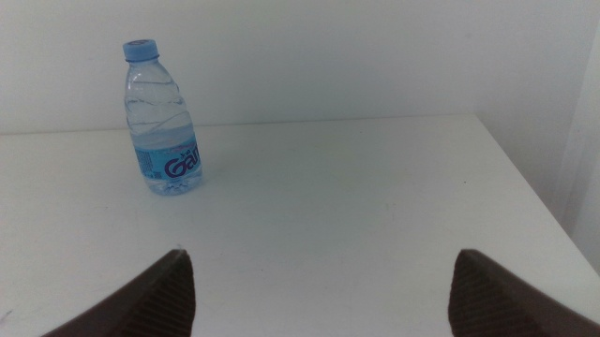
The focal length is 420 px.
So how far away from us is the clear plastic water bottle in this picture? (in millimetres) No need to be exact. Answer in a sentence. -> It's roughly 443 mm from the lens.
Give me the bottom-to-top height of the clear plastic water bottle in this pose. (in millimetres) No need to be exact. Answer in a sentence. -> It's 160 mm tall.
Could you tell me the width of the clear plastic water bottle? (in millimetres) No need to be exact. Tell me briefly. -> Somewhere near 60 mm.
